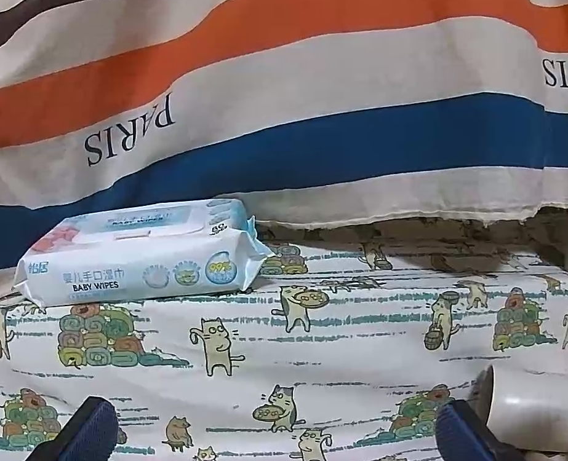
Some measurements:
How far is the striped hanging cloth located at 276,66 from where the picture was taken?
325 mm

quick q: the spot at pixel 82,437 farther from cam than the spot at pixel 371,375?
no

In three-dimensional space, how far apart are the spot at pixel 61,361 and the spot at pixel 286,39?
342 mm

